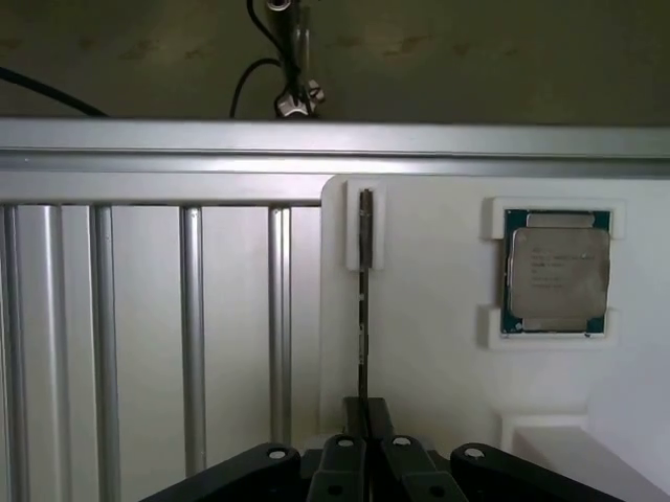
Answer this for the image: point (x=513, y=85) closer to the camera than the ram seen at (x=364, y=283)? Write 1 for yes and 0 for no.
0
Give me the range from the camera to the processor chip seen at (x=555, y=272).
Roughly 0.169 m.
Of the white holder plate seen at (x=430, y=345) and point (x=133, y=98), which is a longer way from the camera?
The farther one is point (x=133, y=98).
